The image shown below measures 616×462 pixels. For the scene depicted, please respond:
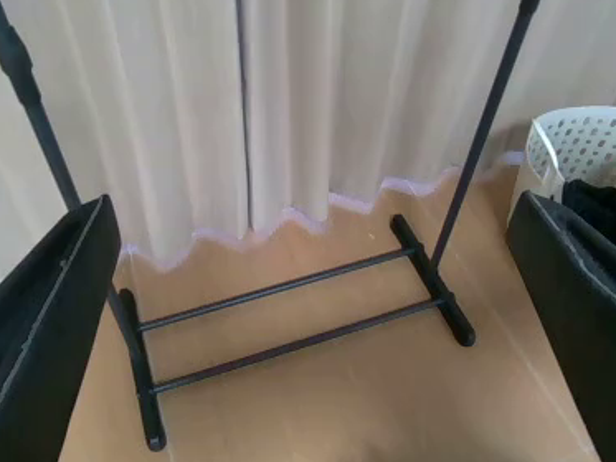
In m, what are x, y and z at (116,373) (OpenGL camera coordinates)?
(-0.442, -0.328, -1.215)

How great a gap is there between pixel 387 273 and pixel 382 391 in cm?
32.7

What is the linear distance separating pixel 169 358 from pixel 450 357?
2.133ft

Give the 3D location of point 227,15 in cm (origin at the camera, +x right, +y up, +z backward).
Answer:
(-14.5, 38.3, -95.2)

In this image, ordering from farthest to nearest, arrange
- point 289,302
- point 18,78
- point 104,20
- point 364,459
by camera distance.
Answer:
point 289,302, point 364,459, point 104,20, point 18,78

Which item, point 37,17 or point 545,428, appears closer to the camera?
point 37,17

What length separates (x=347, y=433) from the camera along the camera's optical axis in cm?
114.5

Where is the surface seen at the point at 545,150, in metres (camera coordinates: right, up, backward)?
(0.512, 0.174, -1.201)

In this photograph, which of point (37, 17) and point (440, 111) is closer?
point (37, 17)

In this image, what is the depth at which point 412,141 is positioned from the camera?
4.863 feet

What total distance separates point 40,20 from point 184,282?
704 millimetres

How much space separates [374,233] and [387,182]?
0.186 meters

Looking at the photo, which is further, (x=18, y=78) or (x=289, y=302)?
(x=289, y=302)

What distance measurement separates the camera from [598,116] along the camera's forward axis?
1.384m

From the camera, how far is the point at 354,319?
132.5cm

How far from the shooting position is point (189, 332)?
4.221 ft

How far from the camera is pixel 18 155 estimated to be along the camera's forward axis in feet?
3.561

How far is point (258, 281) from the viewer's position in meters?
1.390

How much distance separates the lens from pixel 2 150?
108.3 cm

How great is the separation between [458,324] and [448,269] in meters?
0.180

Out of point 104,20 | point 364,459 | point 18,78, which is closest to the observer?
point 18,78

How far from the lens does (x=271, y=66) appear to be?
1.089 m

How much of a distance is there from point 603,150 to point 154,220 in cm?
116.6
